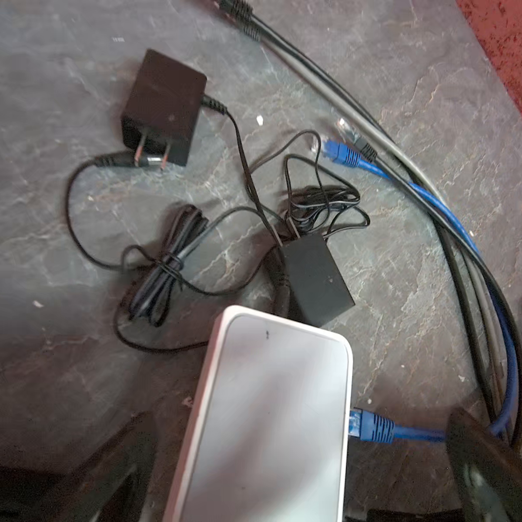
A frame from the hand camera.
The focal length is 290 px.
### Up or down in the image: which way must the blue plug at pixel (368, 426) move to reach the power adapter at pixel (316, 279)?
Up.

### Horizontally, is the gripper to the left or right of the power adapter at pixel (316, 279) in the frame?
Left.

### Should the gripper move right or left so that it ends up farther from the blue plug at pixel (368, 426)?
Left.

